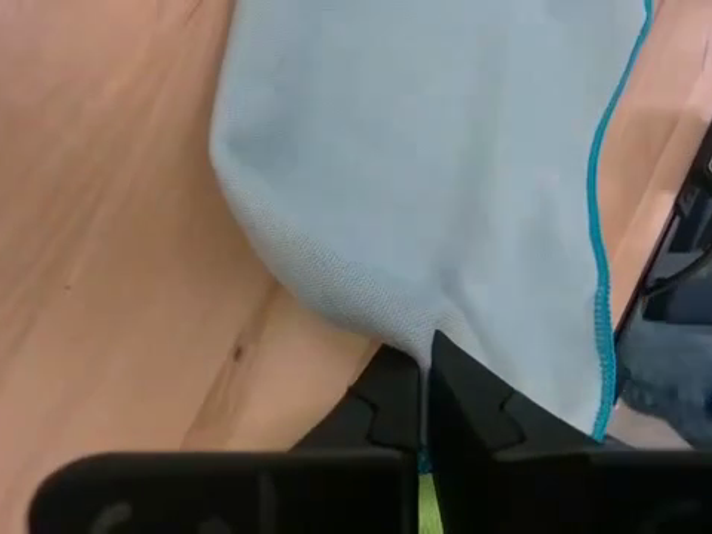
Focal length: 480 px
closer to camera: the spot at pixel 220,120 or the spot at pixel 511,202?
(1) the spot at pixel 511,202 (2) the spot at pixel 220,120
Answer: 2
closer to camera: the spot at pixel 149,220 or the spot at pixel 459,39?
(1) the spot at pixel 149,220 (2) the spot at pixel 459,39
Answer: 1
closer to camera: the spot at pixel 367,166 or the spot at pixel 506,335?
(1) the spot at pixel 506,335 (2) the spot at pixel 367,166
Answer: 2
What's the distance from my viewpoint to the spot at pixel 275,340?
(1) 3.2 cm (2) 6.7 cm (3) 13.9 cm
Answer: 3
